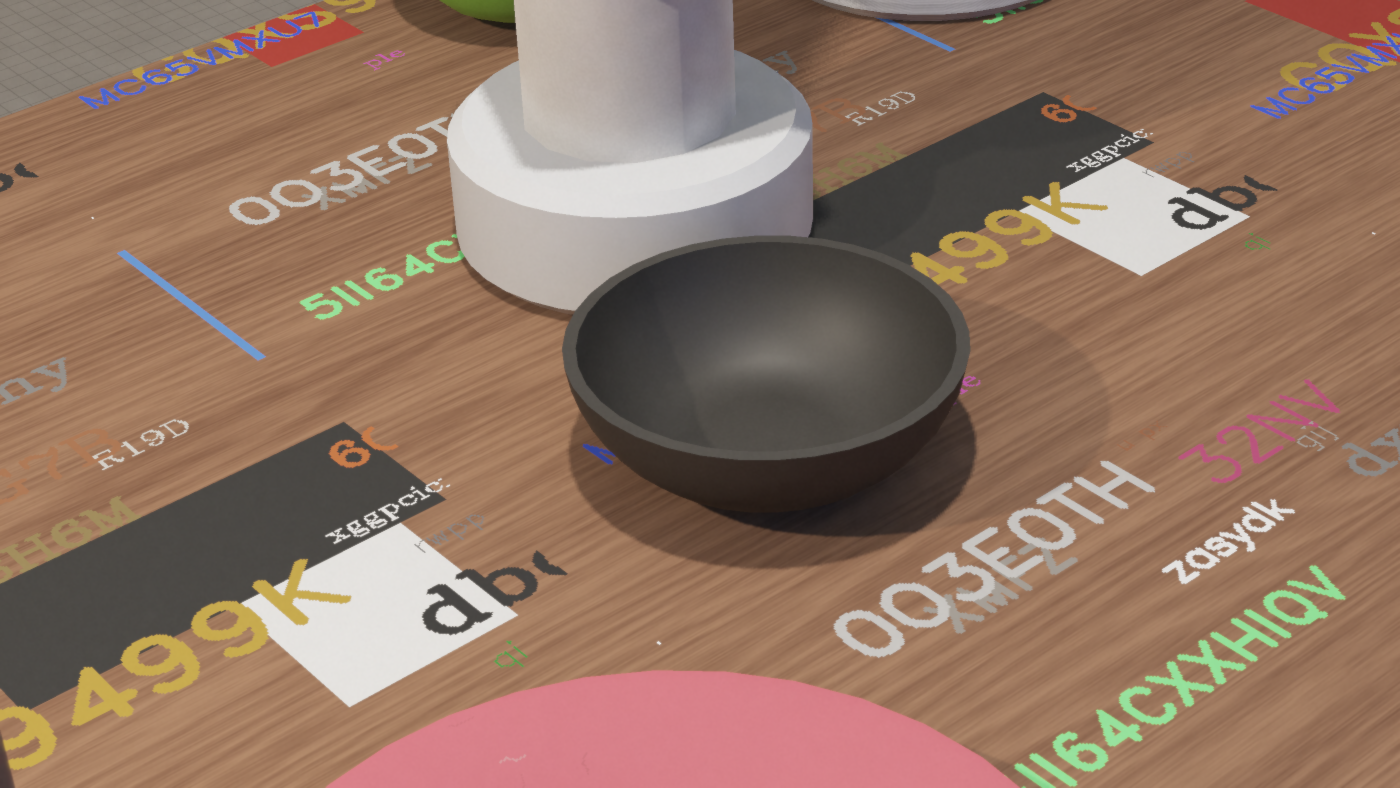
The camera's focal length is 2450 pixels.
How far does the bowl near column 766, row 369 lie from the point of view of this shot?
0.569 meters

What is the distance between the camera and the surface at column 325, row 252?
0.630 meters

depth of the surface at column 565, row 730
0.457 meters

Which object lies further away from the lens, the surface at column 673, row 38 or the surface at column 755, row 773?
The surface at column 673, row 38

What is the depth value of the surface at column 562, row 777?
0.451 meters

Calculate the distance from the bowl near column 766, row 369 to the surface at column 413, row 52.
0.206 meters

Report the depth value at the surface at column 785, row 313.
0.572 meters

